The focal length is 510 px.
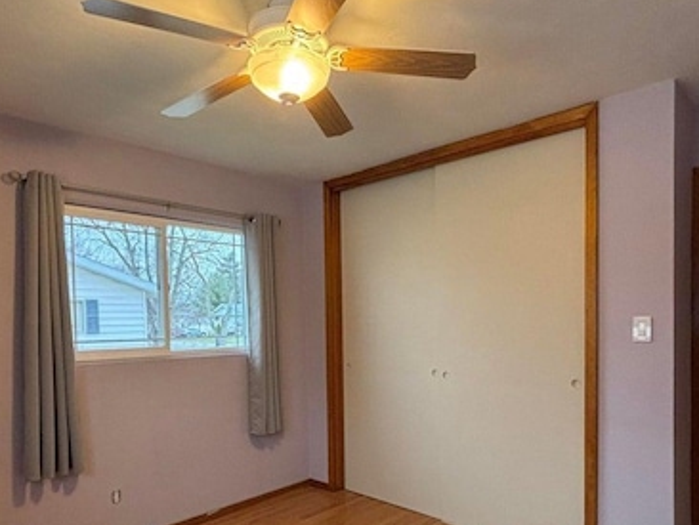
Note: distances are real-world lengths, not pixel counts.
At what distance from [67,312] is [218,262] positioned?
3.79 ft

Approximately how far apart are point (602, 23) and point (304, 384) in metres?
3.03

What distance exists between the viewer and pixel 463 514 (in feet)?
10.1

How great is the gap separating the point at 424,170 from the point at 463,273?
2.52 feet

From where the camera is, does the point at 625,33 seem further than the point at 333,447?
No

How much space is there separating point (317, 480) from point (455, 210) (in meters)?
2.34

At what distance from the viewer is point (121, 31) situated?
1.98 meters

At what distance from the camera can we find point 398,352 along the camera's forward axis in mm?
3581

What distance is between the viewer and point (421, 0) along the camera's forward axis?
1847 millimetres

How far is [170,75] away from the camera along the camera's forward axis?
231 centimetres

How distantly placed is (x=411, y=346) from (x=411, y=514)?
116cm

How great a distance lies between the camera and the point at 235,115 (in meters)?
2.76

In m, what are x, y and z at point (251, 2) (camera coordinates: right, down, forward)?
(-0.33, -0.84, 1.85)

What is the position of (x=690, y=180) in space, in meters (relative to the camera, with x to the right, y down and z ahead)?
(1.67, -0.37, 2.65)

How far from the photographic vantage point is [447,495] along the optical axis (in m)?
3.17

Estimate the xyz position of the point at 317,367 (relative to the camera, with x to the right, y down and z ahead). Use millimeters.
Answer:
(-258, 863, 4006)

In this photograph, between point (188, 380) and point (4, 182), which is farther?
point (188, 380)

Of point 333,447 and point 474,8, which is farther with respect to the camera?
point 333,447

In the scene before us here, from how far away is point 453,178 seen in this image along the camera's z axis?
3.31m

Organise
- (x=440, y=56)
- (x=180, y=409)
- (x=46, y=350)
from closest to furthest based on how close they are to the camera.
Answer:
(x=440, y=56) → (x=46, y=350) → (x=180, y=409)

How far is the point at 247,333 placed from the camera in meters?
3.70

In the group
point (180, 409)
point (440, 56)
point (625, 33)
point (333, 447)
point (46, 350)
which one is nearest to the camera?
point (440, 56)

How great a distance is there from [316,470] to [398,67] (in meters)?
3.18
